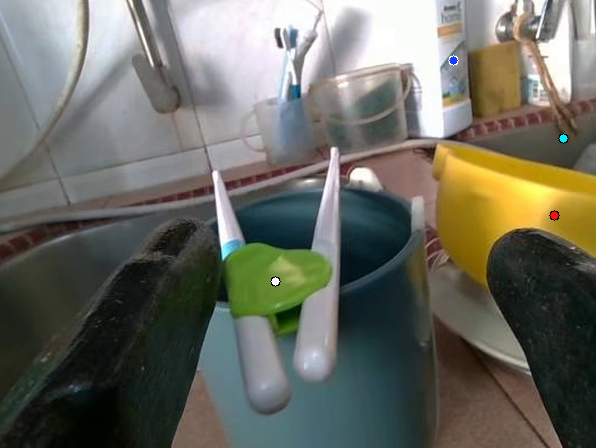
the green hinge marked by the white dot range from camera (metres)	0.10
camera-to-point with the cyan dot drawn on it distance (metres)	0.57
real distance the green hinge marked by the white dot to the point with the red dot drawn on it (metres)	0.10
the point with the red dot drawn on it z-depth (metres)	0.14
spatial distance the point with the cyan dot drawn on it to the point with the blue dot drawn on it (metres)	0.19
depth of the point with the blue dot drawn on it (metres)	0.51
